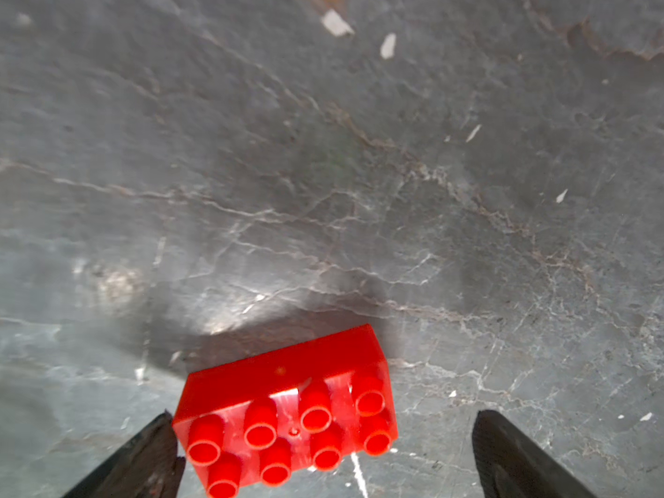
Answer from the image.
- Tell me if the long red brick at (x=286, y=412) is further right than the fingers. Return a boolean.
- false
